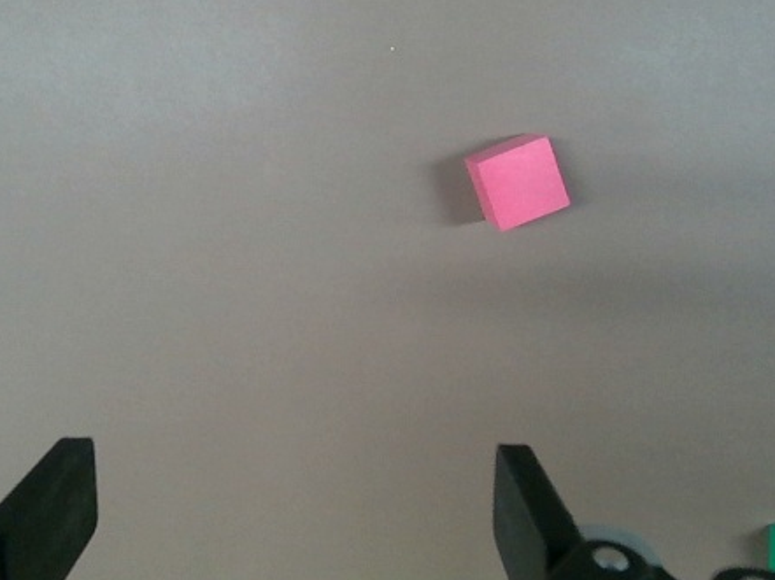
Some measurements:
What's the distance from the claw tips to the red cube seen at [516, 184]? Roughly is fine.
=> 0.41 m
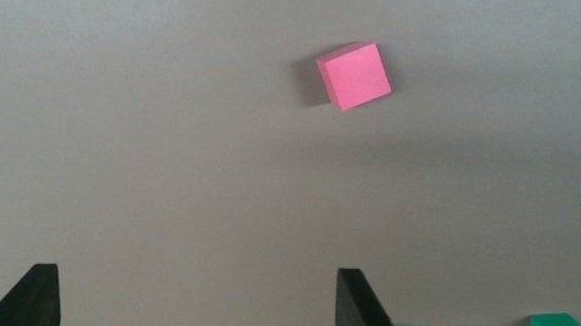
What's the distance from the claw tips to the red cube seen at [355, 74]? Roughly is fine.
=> 0.40 m
